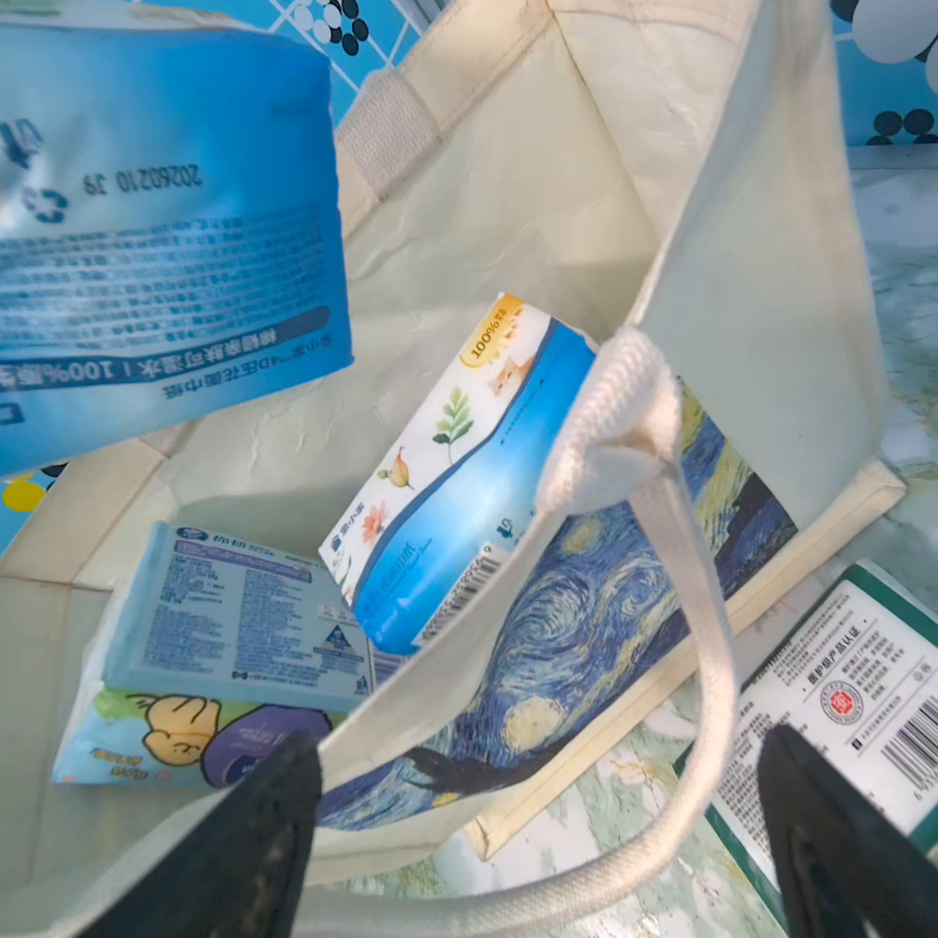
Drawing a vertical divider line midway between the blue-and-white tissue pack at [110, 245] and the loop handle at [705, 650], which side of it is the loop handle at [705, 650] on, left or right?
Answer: right
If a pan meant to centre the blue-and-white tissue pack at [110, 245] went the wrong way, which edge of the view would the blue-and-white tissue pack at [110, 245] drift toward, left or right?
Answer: left
